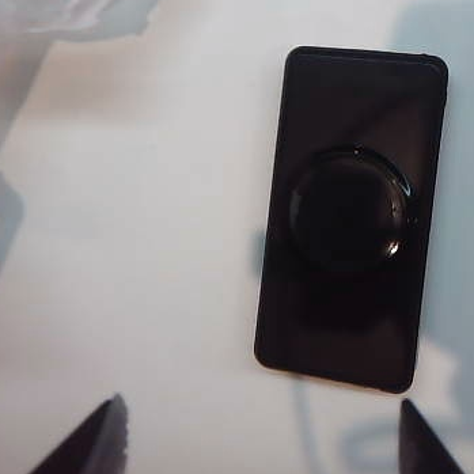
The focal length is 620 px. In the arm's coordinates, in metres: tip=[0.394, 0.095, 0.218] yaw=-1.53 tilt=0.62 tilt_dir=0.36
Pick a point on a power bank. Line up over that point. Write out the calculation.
Power bank: at (351, 216)
Spot straight below the gripper: (387, 274)
Offset right in the picture ≈ -0.015 m
Offset up in the picture ≈ 0.024 m
Picture right, in the arm's axes = (cos(yaw), sin(yaw)) = (cos(-1.53), sin(-1.53)) = (0.041, -0.999)
Picture up, in the arm's axes = (-sin(yaw), cos(yaw)) = (0.999, 0.041)
Move = offset right × picture right + offset up × picture up = -0.015 × (0.041, -0.999) + 0.024 × (0.999, 0.041) = (0.023, 0.016) m
Target = tip + move = (0.394, 0.095) + (0.023, 0.016) = (0.417, 0.111) m
Length of the move = √(0.023² + 0.016²) = 0.028 m
Lined up before moving (within 0.02 m)? 0.028 ≥ 0.02, so no
